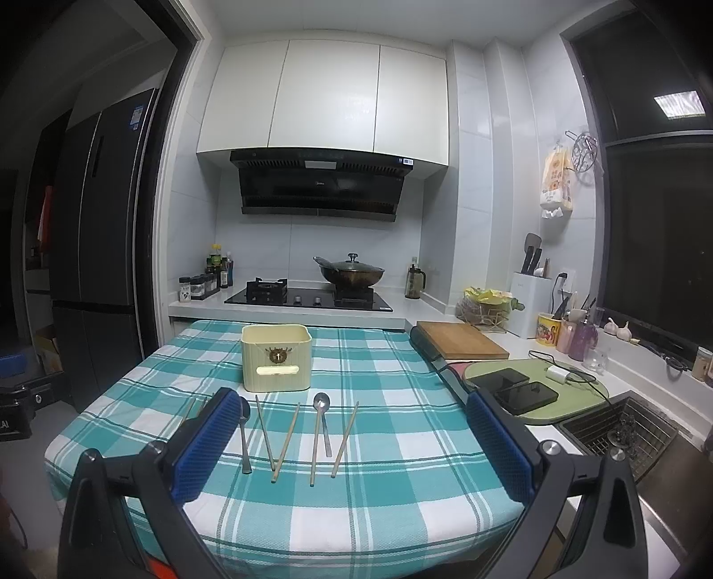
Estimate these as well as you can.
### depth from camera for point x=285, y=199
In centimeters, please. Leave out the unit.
137.0

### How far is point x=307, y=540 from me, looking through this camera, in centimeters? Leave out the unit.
24.3

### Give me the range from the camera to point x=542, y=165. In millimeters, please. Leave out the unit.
888

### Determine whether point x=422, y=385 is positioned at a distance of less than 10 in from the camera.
No.

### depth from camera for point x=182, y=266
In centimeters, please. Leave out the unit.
111.6

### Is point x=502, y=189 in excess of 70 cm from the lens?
Yes.

